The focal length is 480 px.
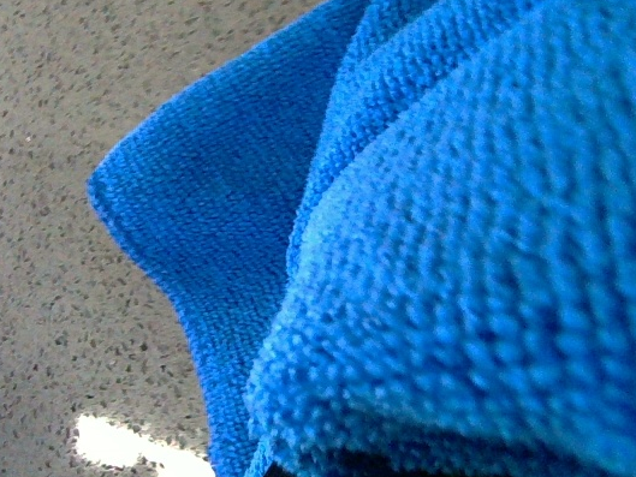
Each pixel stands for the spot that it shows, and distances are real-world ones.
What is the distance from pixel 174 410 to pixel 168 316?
27mm

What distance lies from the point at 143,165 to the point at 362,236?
0.262ft

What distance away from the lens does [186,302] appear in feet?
0.423

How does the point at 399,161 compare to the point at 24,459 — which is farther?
the point at 24,459

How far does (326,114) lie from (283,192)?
2.3 cm

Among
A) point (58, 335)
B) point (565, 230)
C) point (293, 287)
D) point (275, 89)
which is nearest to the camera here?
point (565, 230)

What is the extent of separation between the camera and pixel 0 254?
0.168 meters

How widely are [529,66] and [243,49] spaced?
0.311ft

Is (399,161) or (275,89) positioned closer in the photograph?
(399,161)

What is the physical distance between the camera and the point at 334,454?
6.1 cm

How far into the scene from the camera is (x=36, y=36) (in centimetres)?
16.8

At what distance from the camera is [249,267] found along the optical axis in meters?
0.126

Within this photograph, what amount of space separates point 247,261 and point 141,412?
0.060 metres

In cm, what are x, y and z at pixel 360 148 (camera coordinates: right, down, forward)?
(0.8, -1.7, 8.9)

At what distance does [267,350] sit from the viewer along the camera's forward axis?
66mm

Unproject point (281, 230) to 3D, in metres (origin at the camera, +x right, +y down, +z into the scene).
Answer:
(-0.009, -0.002, 0.123)

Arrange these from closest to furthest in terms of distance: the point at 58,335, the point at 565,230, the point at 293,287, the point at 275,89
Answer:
the point at 565,230 → the point at 293,287 → the point at 275,89 → the point at 58,335

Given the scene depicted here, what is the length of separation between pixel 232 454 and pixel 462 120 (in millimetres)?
100

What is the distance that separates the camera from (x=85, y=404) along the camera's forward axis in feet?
0.495

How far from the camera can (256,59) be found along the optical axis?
0.121 m

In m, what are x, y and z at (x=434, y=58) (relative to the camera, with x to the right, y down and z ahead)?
(0.021, -0.032, 0.084)

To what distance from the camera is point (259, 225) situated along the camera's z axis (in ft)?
0.409

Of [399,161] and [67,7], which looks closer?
[399,161]
